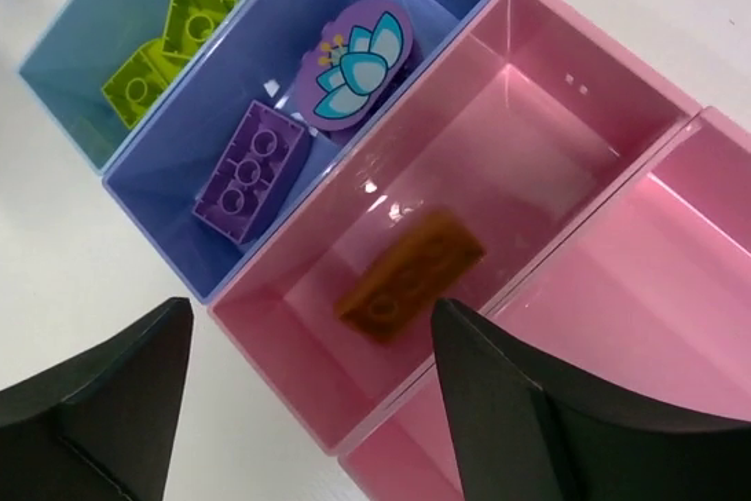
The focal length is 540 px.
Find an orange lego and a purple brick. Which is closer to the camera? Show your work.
Orange lego: pixel (416, 270), depth ~ 22.9 cm
Purple brick: pixel (260, 164), depth ~ 26.2 cm
Comparison: 22.9 < 26.2
Closer to the camera: orange lego
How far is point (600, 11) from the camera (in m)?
0.239
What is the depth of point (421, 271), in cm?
23.0
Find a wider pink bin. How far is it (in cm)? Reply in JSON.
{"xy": [535, 114], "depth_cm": 24.3}
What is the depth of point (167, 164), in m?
0.251
